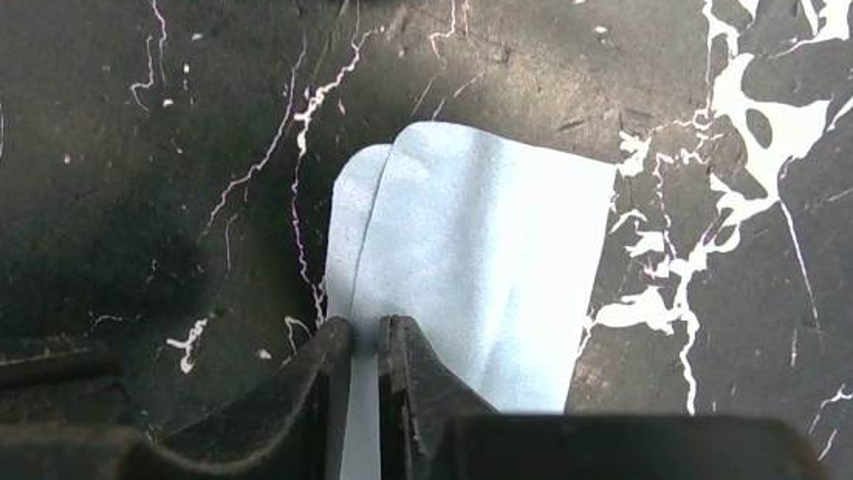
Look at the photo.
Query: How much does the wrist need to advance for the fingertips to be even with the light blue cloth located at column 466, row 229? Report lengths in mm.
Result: 16 mm
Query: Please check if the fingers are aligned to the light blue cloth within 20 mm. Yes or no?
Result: no
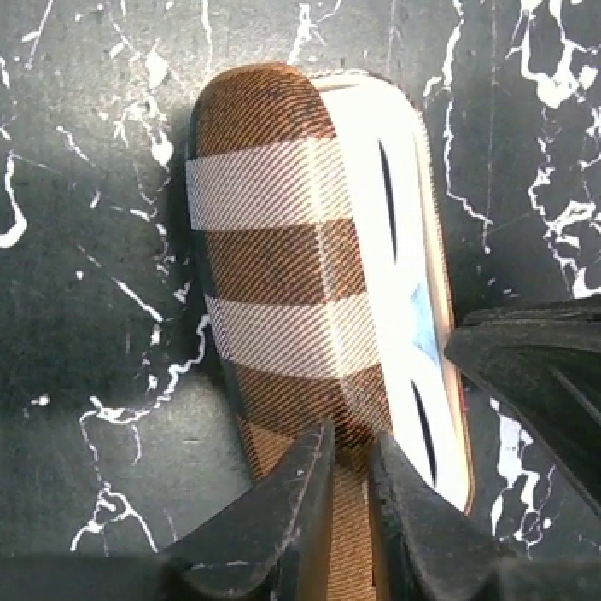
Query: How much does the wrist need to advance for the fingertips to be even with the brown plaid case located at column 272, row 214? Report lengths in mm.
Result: 40 mm
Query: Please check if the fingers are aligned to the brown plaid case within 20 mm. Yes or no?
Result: no
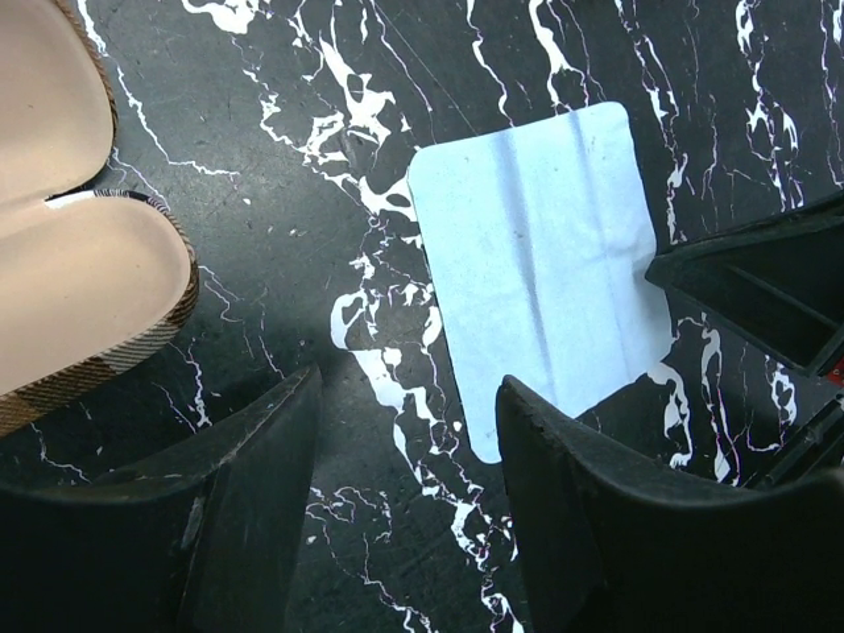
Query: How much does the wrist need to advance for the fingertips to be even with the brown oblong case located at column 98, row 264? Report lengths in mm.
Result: 21 mm
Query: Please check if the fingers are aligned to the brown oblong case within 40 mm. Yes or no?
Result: no
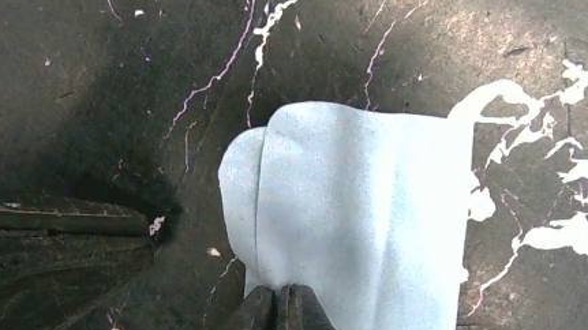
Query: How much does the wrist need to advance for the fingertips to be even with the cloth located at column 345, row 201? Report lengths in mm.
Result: 14 mm
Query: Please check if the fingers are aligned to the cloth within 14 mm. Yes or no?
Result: no
